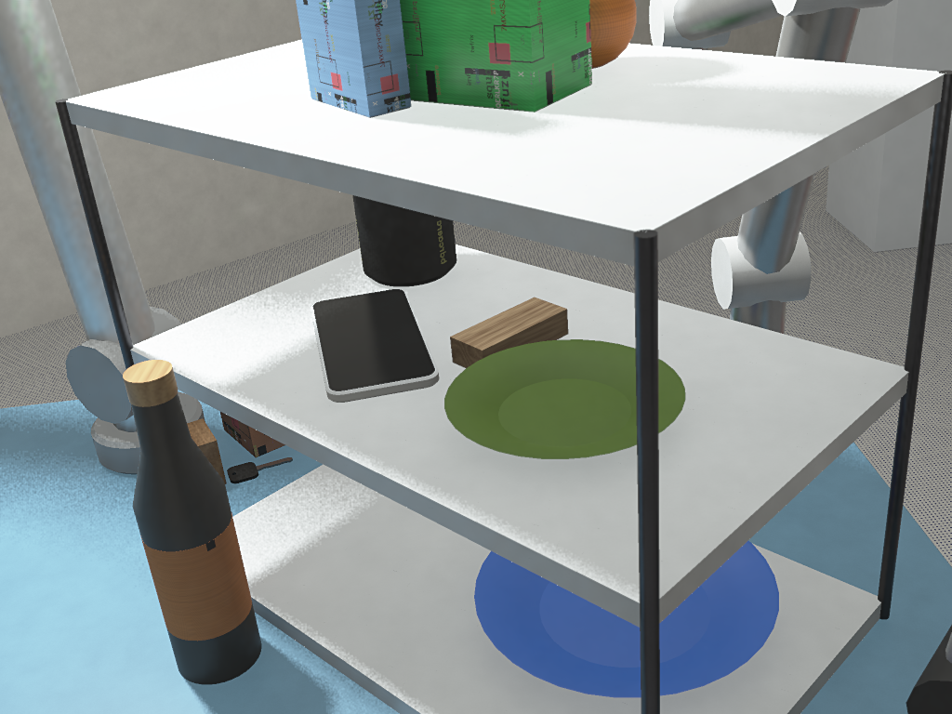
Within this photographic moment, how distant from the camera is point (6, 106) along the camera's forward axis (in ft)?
2.854

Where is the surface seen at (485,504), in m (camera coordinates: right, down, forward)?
(0.005, 0.078, 0.564)

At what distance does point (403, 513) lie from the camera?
872 mm

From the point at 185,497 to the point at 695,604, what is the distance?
0.353 metres

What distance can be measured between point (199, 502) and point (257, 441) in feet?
1.028

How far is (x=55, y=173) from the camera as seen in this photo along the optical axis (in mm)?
883

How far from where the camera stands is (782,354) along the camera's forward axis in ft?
2.240

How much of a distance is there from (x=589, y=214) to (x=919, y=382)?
242.0 cm

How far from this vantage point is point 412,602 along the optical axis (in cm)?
77.3

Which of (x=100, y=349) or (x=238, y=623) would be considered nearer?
(x=238, y=623)

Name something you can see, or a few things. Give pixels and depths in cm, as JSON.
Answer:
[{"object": "phone", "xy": [372, 346], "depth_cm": 72.4}, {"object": "bottle", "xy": [189, 536], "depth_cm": 68.1}]

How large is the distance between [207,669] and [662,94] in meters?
0.482

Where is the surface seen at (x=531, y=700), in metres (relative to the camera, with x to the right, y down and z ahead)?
(0.035, 0.219, 0.679)

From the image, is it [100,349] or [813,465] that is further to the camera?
[100,349]

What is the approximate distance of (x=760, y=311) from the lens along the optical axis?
911 mm

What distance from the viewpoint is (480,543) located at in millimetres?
556

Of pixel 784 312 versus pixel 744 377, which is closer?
pixel 744 377

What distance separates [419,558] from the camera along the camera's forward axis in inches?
32.22
